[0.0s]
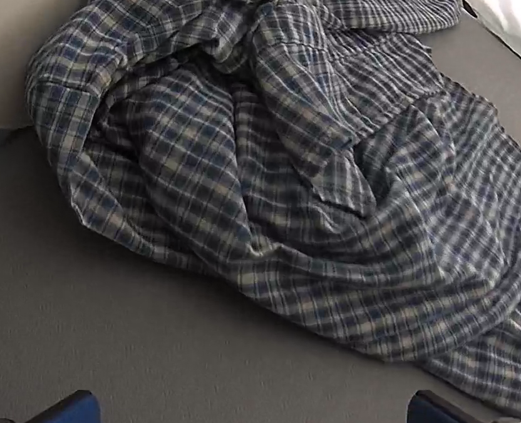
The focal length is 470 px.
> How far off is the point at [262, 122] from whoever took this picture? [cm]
about 21.5 cm
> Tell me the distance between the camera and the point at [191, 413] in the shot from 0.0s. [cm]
about 18.2 cm
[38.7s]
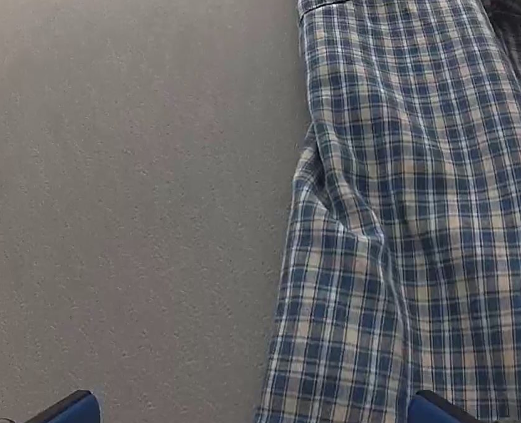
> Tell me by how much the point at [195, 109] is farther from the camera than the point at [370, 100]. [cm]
about 3.1 cm
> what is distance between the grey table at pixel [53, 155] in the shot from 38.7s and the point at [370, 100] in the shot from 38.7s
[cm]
about 14.7 cm
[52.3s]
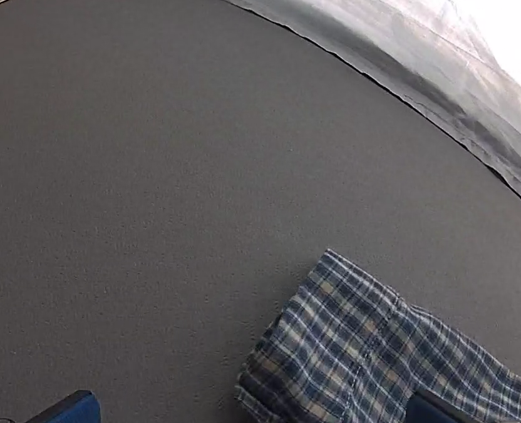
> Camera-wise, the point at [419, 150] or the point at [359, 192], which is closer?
the point at [359, 192]
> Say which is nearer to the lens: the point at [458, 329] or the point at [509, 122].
the point at [458, 329]
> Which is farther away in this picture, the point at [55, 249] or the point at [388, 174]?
the point at [388, 174]
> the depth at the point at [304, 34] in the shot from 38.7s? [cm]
about 21.9 cm
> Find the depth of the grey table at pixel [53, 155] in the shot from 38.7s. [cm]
about 21.1 cm
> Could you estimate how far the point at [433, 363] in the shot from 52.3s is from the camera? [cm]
about 21.3 cm
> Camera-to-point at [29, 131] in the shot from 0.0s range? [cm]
about 22.8 cm
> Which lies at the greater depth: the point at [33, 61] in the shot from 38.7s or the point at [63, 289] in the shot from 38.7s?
the point at [33, 61] in the shot from 38.7s
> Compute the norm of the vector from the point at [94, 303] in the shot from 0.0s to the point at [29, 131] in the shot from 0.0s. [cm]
about 10.5 cm
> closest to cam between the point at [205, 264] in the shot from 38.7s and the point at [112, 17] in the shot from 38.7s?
the point at [205, 264] in the shot from 38.7s
